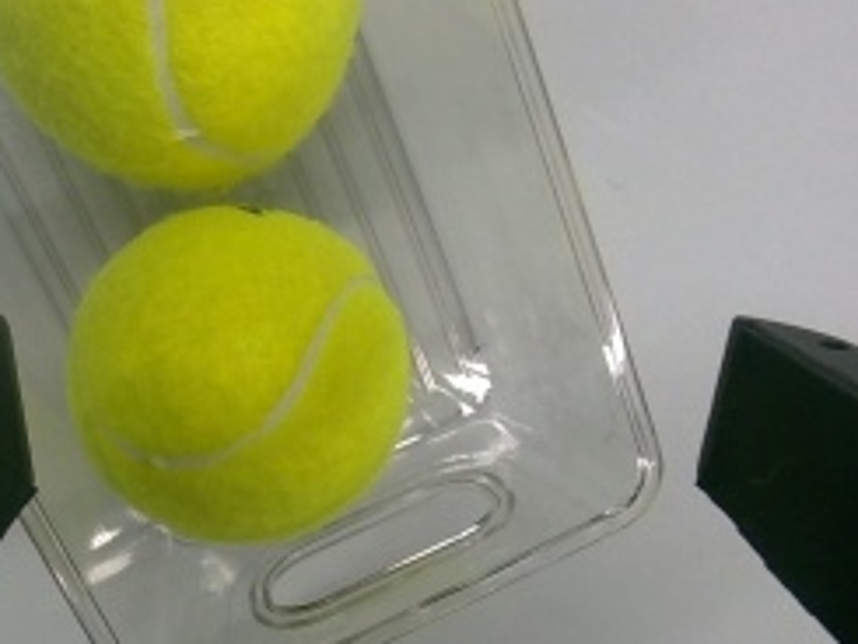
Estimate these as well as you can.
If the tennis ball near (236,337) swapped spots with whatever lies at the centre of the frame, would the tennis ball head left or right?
right
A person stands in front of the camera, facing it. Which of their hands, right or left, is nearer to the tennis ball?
right
